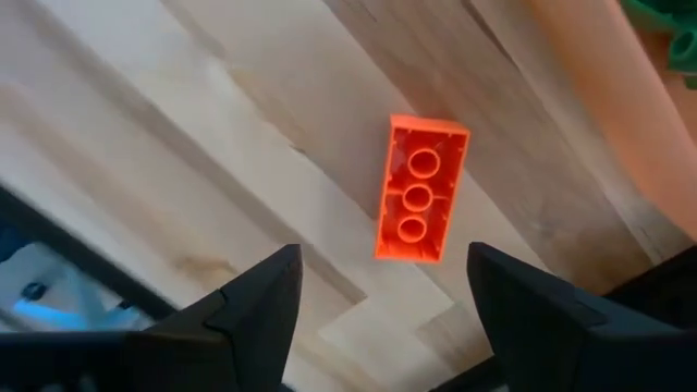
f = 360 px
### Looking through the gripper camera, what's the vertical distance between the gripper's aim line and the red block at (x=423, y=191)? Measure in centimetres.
0.3cm up

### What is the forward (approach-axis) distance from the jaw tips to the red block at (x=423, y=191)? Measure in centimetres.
5.3cm

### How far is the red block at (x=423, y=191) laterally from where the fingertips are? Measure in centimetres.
1.9cm to the right

